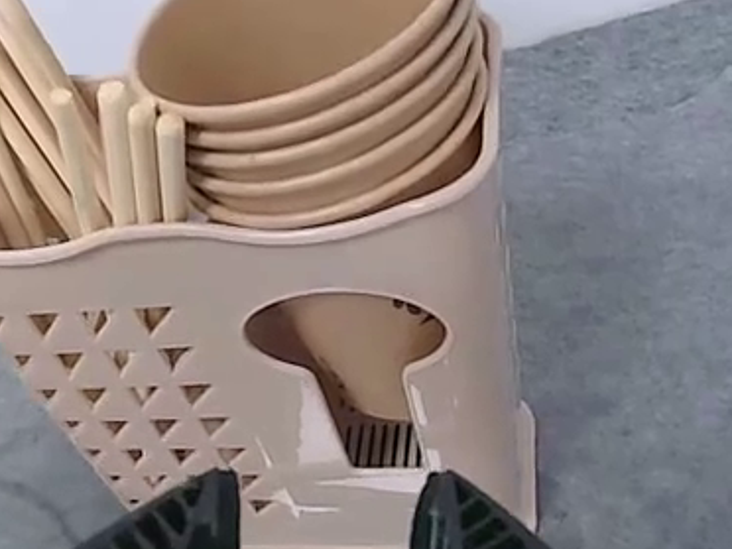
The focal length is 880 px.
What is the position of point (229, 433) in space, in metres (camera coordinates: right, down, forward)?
(-0.039, 0.046, 0.251)

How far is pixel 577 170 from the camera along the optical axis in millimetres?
422

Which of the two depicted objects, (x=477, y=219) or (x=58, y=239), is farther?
(x=58, y=239)

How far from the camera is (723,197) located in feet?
1.28

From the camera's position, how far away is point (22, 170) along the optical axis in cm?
24.4

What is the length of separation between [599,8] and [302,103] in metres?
0.38

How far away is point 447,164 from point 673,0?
373 millimetres

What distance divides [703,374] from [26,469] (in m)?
0.27

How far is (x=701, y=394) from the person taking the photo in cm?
32.3

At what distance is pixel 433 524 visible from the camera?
116mm

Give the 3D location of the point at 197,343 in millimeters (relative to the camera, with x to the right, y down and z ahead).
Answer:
(-42, 17, 220)

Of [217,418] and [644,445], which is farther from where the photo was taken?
[644,445]

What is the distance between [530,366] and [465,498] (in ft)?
0.76

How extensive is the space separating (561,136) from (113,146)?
0.30 m

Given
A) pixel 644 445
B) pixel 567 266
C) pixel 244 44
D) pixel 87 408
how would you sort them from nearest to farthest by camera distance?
pixel 244 44
pixel 87 408
pixel 644 445
pixel 567 266

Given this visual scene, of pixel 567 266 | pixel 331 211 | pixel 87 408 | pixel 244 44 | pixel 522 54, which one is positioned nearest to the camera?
pixel 331 211

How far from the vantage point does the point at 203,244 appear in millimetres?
190

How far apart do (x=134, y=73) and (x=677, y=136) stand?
0.31 metres

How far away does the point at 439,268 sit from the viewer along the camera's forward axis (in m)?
0.19

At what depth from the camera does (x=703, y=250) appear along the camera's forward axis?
0.37 metres

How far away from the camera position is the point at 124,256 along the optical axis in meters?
0.20

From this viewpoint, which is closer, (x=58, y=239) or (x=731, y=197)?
(x=58, y=239)

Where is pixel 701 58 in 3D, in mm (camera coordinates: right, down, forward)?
(166, -107, 462)
